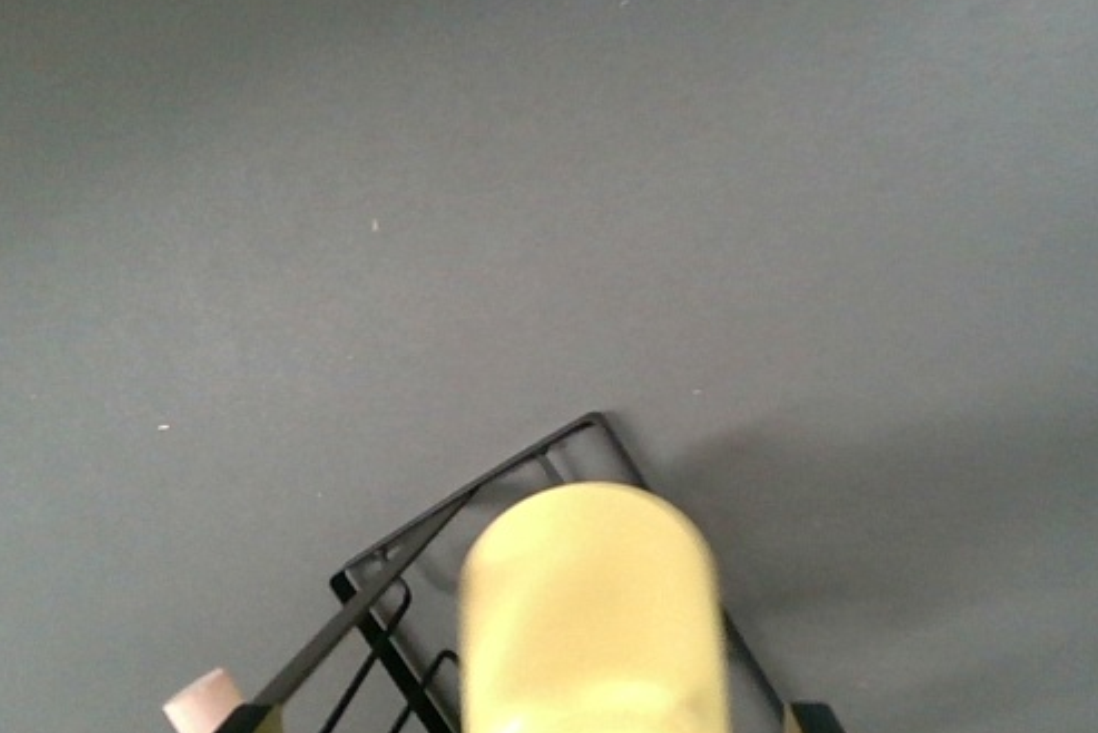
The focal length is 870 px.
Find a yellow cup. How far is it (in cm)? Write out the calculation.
Pixel: (591, 616)
Edge pixels: (464, 692), (725, 681)
Apparent span = √((725 - 464)² + (692 - 681)²) = 261 px
Physical span ≈ 6.4 cm
Distance = focal length · physical span / apparent span = 870 · 6.4 / 261 = 21.3 cm
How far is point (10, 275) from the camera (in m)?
0.359
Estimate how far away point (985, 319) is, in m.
0.299
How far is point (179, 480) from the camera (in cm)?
36.6
